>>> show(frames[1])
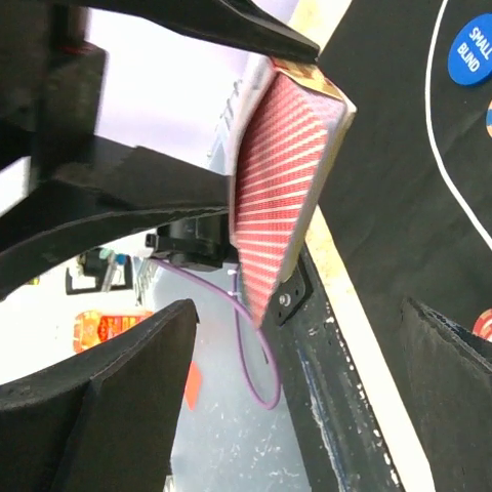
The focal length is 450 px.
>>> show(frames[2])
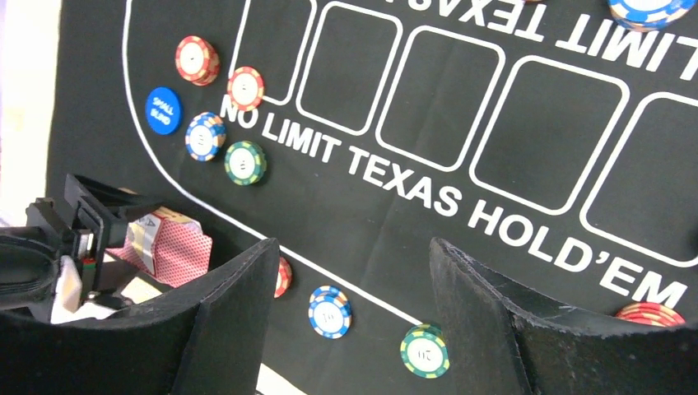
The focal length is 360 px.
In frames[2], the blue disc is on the left.
